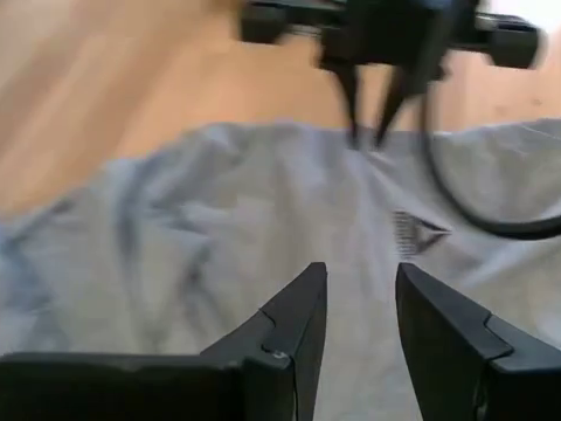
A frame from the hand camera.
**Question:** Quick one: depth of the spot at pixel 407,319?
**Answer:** 8.9 cm.

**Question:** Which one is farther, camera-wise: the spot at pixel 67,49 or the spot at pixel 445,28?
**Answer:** The spot at pixel 67,49.

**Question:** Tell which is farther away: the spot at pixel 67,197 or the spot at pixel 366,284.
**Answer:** The spot at pixel 67,197.

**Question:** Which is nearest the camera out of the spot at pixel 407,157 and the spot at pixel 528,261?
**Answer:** The spot at pixel 528,261.

